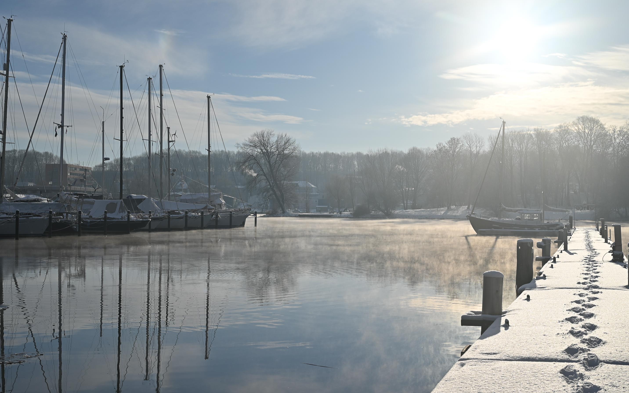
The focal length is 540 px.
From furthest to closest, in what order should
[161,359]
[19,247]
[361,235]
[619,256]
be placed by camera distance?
1. [361,235]
2. [19,247]
3. [619,256]
4. [161,359]

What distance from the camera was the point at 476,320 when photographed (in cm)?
843

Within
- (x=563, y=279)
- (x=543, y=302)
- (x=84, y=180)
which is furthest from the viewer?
(x=84, y=180)

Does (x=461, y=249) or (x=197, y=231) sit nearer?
(x=461, y=249)

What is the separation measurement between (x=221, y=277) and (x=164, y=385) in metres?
9.74

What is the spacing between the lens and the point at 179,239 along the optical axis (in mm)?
35047

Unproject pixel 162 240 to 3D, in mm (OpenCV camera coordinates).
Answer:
(-9335, 2734, 33365)

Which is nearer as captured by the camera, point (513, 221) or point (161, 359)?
point (161, 359)

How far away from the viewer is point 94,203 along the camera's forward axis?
4524cm

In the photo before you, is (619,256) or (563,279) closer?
(563,279)

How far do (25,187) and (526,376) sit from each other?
172 feet

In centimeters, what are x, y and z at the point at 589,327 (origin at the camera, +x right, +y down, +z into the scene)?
(386, 184, 752)

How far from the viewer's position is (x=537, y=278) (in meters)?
12.9

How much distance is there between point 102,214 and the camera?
4205 centimetres

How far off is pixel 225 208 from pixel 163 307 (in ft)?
182

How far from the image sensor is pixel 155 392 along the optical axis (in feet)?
21.5

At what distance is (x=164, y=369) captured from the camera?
292 inches

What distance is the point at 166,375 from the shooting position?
282 inches

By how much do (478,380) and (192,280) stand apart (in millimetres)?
11484

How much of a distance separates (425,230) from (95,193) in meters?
39.6

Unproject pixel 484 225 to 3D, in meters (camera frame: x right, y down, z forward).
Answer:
(14.44, 2.44, 45.70)

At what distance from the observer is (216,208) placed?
192 feet

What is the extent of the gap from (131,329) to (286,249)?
18130mm
